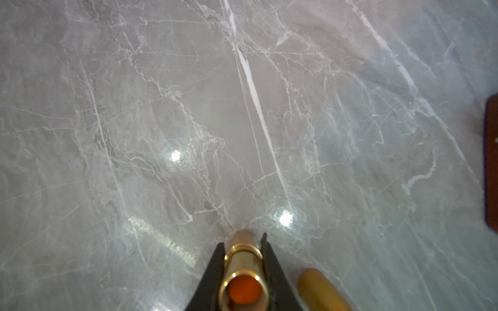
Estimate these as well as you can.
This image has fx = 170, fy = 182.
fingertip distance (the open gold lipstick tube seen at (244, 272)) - 4.0 centimetres
